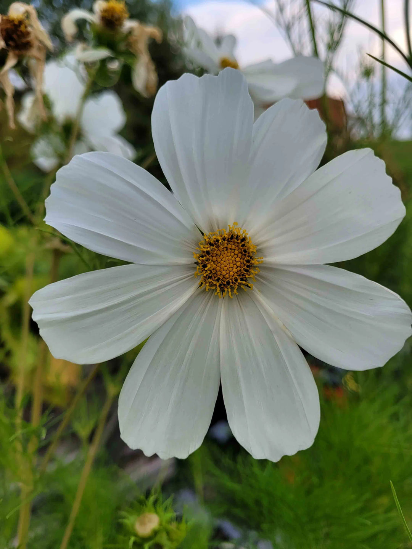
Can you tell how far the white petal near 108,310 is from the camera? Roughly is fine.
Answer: 10 cm
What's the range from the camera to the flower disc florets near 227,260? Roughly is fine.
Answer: 11 cm
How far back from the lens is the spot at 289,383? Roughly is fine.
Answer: 10 cm
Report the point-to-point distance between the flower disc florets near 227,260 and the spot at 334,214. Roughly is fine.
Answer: 2 cm
